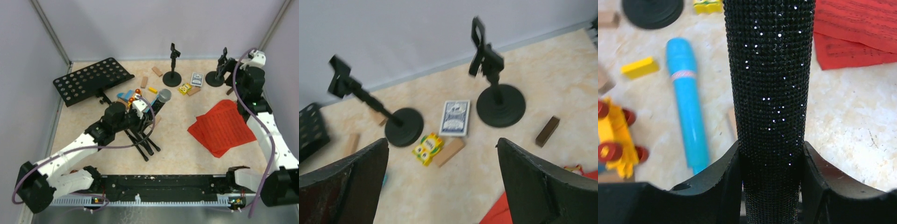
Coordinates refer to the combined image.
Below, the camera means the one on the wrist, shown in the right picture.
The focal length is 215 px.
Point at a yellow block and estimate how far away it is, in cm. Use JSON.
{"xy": [639, 66], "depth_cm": 33.2}
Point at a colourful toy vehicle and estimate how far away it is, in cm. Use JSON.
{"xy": [607, 138], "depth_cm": 27.4}
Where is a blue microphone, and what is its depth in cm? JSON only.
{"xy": [686, 99], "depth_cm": 30.6}
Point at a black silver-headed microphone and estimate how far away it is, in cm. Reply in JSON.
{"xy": [770, 94], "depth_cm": 9.4}
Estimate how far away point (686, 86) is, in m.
0.31
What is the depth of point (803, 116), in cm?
11.0
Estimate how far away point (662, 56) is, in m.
0.36
